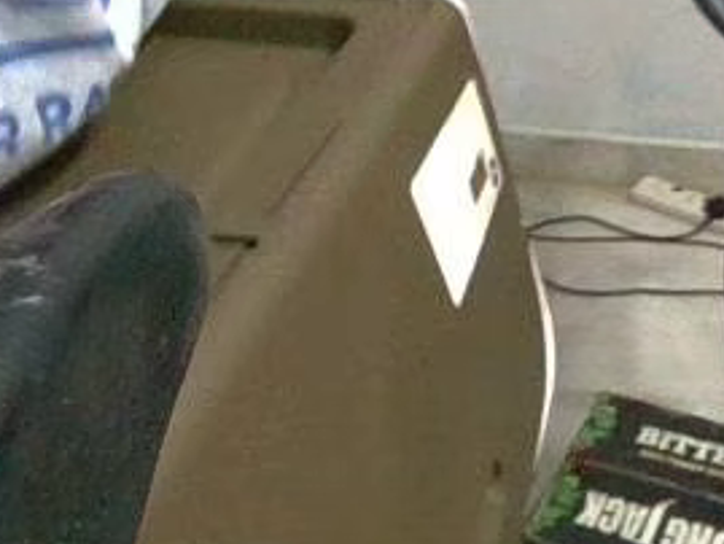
Operator: How far away does the spot at pixel (65, 523) sit from the point where this was shot?
A) 5.3 centimeters
B) 7.5 centimeters
C) 10.5 centimeters
Robot: B
Operator: checking depth order, the spot at pixel (706, 451) or the spot at pixel (386, 359) nearer the camera?
A) the spot at pixel (386, 359)
B) the spot at pixel (706, 451)
Robot: A
Operator: Please determine whether the spot at pixel (362, 25) is closer to the camera than the spot at pixel (125, 494).
A) Yes
B) No
Robot: B
Operator: How far does the camera sit from the spot at pixel (52, 469)?
A) 7.2 centimeters
B) 23.1 centimeters
C) 15.6 centimeters
D) 10.6 centimeters
Robot: A
Operator: What's the depth to the spot at pixel (488, 149)?
A) 96.0 centimeters
B) 44.8 centimeters
Robot: B
Operator: How far is the spot at pixel (52, 469) to the spot at pixel (125, 494)? Answer in centimetres.
Robot: 1.7 centimeters
Operator: I'd like to know the distance between the spot at pixel (706, 451) and the spot at pixel (488, 149).
A) 37.1 centimeters
B) 62.0 centimeters
C) 22.2 centimeters
D) 13.3 centimeters
Robot: B
